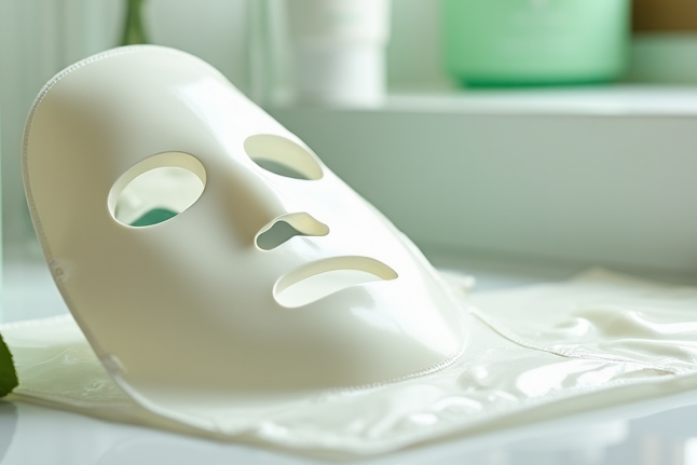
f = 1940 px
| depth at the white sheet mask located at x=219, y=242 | 61.3 centimeters |
